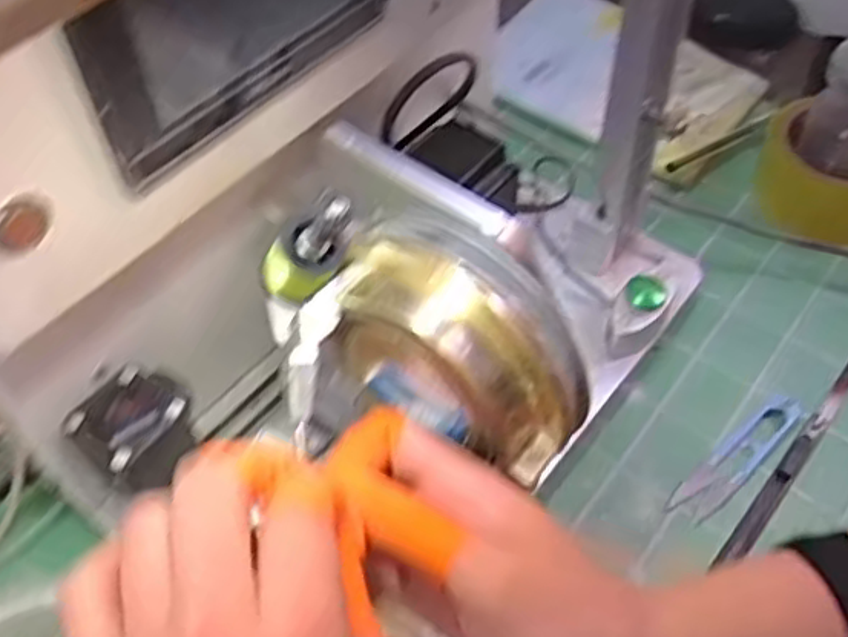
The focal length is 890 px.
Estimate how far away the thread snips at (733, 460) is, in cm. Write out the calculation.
Opposite edges: (668, 512), (787, 398)
Actual size ≈ 9.4 cm
Size in the image = √((787 − 668)² + (512 − 398)²) = 165 px
Distance from the camera = focal length × actual size / size in the image = 890 × 9.4 / 165 = 50.7 cm
